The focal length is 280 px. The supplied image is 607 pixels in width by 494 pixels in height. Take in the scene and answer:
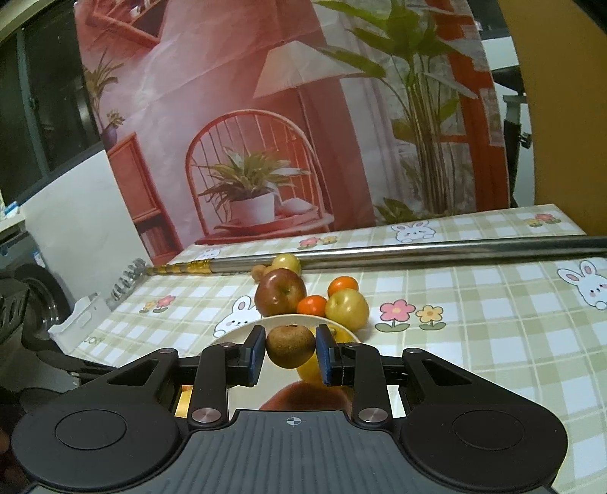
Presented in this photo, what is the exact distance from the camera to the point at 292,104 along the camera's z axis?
0.639 m

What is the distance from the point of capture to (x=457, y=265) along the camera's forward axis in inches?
13.52

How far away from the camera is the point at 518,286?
26.4cm

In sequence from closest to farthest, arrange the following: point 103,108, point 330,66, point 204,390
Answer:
point 204,390, point 330,66, point 103,108

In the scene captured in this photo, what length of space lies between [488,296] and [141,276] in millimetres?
765

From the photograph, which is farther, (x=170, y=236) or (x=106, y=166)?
(x=106, y=166)

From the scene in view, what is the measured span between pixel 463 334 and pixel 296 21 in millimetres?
745

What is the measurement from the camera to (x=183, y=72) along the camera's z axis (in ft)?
2.117

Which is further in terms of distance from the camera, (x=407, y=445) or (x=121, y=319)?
(x=121, y=319)

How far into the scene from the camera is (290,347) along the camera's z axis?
4.99 inches

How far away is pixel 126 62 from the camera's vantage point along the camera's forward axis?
2.136 ft

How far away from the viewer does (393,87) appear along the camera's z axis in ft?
1.806

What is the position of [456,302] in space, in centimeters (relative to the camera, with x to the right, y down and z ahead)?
(19.0, 4.1, 28.9)

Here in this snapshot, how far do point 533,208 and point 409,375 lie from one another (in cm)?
57.7

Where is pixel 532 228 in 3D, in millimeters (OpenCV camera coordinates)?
(403, -63, 348)

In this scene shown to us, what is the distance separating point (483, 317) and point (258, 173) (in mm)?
672

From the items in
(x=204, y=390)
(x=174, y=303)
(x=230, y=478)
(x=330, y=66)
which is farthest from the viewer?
(x=330, y=66)

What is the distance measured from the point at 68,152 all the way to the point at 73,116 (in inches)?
18.81

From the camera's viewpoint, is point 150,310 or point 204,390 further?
point 150,310

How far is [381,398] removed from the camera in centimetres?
6.4

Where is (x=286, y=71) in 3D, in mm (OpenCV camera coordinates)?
(-14, -488, 593)

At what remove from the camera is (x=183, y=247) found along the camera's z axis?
3.200ft

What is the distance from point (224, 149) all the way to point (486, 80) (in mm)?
737
